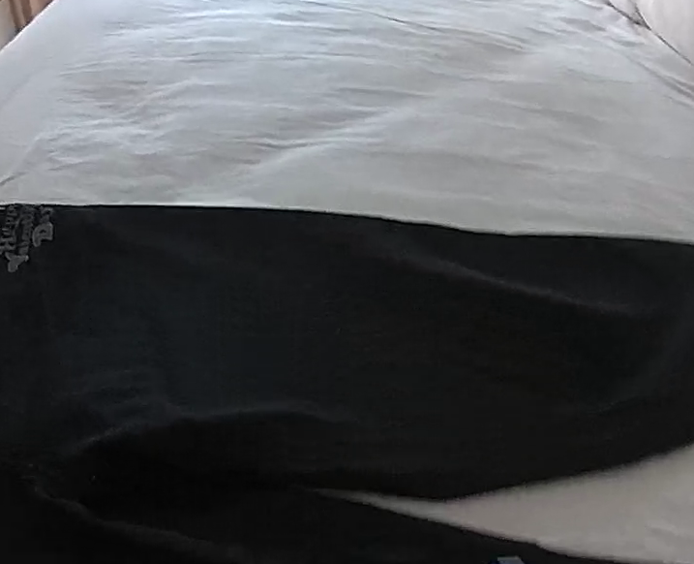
front-most of the surface at [141, 83], the surface at [70, 432]: the surface at [70, 432]
the surface at [401, 271] camera distance: 39 cm
the surface at [366, 478] observed depth: 27 cm
deeper object, the surface at [623, 153] vs the surface at [155, 228]: the surface at [623, 153]
camera-to-surface at [504, 490] distance: 29 cm
